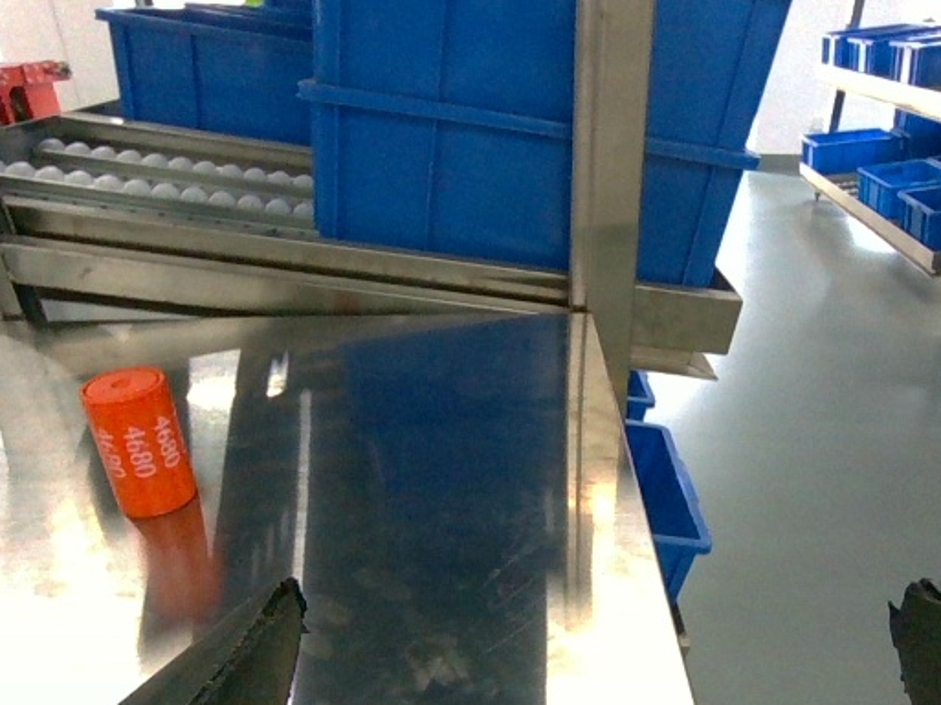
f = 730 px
how far in front of the tool tip is the capacitor located at <142, 441>, along the approach
Answer in a sentence.
Answer: For the fingertips to be even with the capacitor located at <142, 441>, the arm must advance 0.294 metres.
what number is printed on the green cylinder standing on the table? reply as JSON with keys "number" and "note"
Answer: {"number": "4680", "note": "the cylinder is orange, not green"}
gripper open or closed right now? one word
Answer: open
Is the capacitor located at <142, 441> right of the gripper or left of it? Answer in a sentence.
Answer: The side of the gripper that the capacitor located at <142, 441> is on is the left.
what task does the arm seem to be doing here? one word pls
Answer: picking
